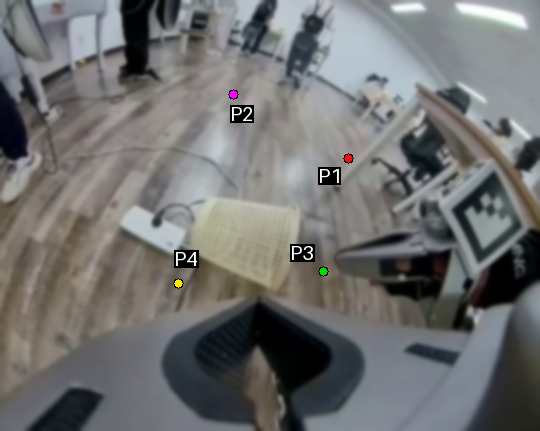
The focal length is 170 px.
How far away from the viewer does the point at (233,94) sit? Approx. 128.4 centimetres
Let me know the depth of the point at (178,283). Approx. 44.8 centimetres
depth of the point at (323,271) Approx. 68.8 centimetres
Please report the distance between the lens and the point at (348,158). Approx. 145.9 centimetres
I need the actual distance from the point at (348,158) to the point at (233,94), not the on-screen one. Approx. 121.3 centimetres
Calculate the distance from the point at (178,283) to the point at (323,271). Approx. 57.3 centimetres
